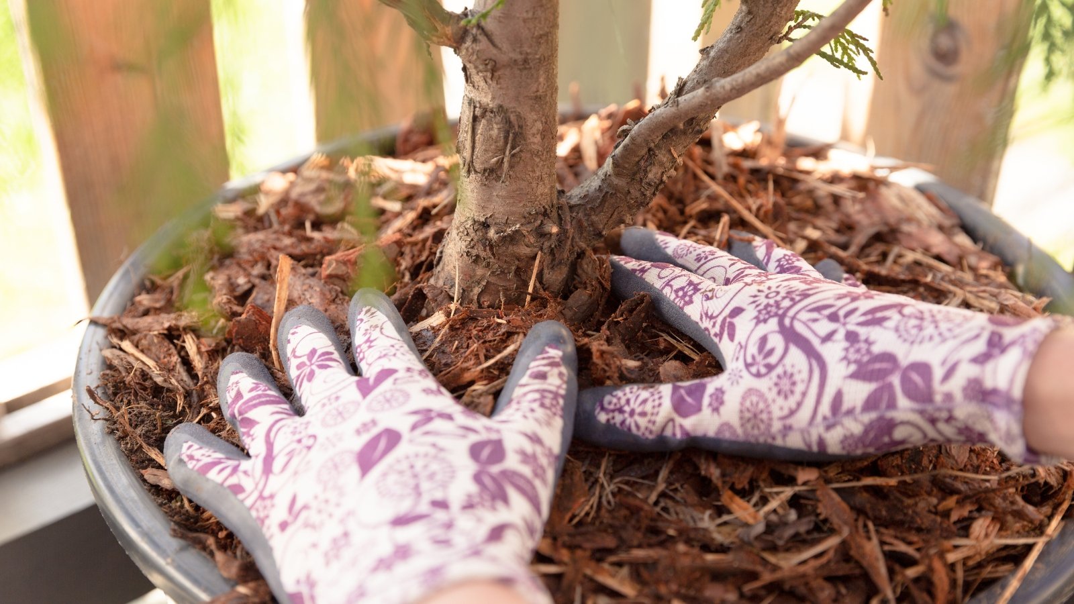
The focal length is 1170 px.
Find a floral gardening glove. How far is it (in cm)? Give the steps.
Position in the image: (811, 361)
Edge pixels: (588, 391), (1021, 382)
Apparent size = sqrt((1021 - 588)^2 + (391 - 382)^2) = 433 px
True size ≈ 18.5 cm
Depth = focal length * true size / apparent size = 1170 * 18.5 / 433 = 50.0 cm
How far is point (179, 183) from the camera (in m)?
0.424
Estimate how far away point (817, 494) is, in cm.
51.1
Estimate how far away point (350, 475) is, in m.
0.458
